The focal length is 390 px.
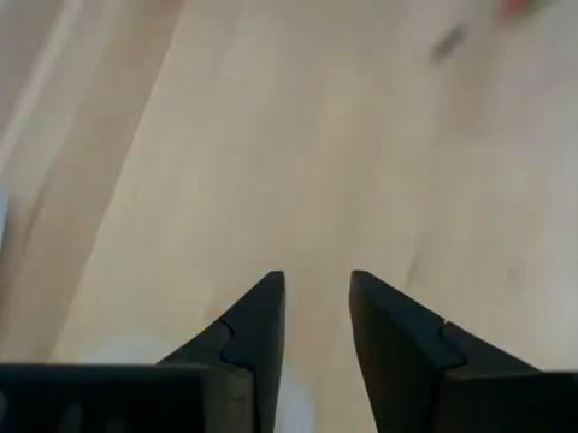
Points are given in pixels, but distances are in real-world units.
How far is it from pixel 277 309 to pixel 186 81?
0.286 meters

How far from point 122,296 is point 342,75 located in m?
0.256

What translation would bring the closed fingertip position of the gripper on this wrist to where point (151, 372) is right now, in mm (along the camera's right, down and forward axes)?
(-20, -6, -75)

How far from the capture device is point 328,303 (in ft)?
0.972

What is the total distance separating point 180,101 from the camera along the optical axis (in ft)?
1.044

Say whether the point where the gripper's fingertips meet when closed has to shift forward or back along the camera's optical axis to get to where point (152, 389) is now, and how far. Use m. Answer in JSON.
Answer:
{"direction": "back", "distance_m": 0.076}

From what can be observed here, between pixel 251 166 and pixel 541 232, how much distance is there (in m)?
0.251

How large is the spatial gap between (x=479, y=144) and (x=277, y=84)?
184mm

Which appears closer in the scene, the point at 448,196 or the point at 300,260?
the point at 300,260

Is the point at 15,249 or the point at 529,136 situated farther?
the point at 529,136

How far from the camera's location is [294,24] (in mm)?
349

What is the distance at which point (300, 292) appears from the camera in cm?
29.6

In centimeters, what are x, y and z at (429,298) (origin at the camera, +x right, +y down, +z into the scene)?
(11.0, 6.5, 30.8)

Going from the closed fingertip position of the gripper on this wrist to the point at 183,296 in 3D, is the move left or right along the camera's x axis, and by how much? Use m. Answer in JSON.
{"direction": "left", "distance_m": 0.085}

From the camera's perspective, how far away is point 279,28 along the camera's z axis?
0.346 meters

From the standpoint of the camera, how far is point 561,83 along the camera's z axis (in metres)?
0.372

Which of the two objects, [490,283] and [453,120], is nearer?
[490,283]

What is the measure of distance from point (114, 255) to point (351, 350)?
0.189 m

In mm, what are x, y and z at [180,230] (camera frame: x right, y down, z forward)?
(-83, 11, 294)

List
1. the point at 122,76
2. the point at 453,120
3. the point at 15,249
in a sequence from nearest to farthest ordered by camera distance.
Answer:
the point at 15,249 < the point at 122,76 < the point at 453,120

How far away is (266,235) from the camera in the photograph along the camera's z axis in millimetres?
302

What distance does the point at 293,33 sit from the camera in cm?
34.7

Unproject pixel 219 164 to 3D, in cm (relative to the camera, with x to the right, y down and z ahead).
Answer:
(-5.5, -4.2, 31.0)

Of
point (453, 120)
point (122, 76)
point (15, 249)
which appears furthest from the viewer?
point (453, 120)

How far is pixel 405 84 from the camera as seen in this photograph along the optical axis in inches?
13.75

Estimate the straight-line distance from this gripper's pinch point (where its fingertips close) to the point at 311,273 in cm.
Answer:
19.2

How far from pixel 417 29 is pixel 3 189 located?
1.232 ft
